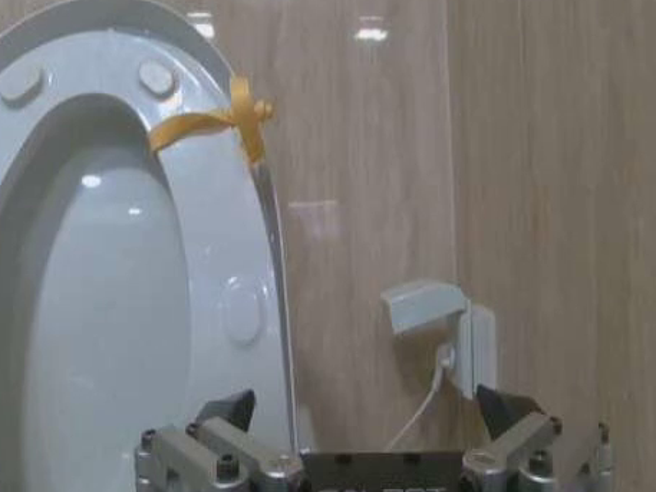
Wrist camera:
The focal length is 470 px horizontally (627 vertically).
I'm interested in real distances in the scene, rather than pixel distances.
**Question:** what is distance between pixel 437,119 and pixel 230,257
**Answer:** About 0.460 m, straight-line.

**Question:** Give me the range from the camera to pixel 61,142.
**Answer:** Around 0.480 m.

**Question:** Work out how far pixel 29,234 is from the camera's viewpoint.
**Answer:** That's 0.471 m.

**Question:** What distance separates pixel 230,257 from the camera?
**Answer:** About 0.423 m.

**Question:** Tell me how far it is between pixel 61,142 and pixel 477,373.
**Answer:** roughly 0.521 m

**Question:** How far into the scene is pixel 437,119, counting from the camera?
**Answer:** That's 0.759 m.

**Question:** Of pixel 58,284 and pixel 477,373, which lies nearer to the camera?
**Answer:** Pixel 58,284, I think.

